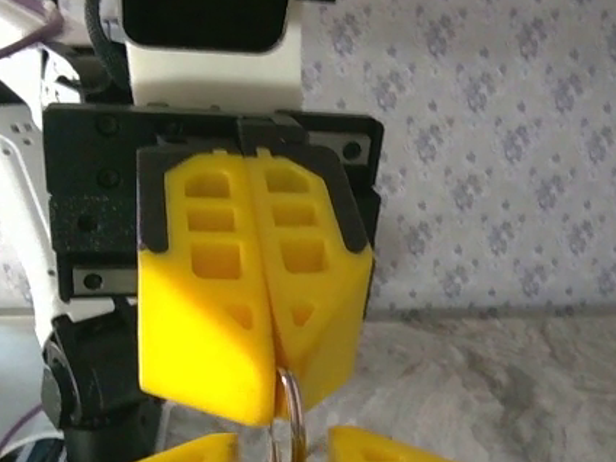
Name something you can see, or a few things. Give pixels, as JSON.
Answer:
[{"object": "keyring", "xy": [291, 406]}]

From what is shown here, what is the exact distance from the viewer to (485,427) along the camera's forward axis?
54.9cm

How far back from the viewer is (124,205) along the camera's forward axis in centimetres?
16.1

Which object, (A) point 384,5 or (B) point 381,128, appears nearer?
(B) point 381,128

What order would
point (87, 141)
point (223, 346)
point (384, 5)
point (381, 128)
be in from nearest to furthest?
point (223, 346) → point (87, 141) → point (381, 128) → point (384, 5)

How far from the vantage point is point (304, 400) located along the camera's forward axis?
0.11 metres

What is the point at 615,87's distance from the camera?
743 mm

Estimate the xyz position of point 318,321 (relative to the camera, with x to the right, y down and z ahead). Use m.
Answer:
(0.002, 0.018, 0.109)

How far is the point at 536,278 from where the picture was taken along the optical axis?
0.82m

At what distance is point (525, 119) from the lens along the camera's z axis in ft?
2.44

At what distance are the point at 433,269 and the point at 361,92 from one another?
0.27 meters

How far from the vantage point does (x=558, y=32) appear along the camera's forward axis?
711 mm

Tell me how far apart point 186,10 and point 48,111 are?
4.4 cm

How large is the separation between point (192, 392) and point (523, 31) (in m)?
0.71

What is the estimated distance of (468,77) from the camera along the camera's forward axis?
716 mm

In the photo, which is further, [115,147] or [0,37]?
[0,37]

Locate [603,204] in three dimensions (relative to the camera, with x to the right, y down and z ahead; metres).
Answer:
(0.405, -0.037, 0.797)

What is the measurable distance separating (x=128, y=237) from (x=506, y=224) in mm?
702
